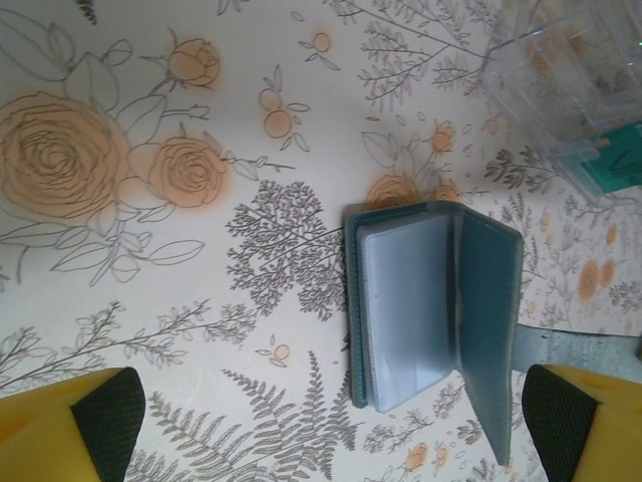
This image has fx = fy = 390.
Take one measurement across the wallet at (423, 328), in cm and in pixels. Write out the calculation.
Actual size ≈ 7.4 cm
Edges: (351, 324), (514, 335)
Size in the image = sqrt((514 - 351)^2 + (335 - 324)^2) = 163 px
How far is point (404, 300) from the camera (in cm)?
19.5
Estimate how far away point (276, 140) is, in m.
0.17
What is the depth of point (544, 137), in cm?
27.9
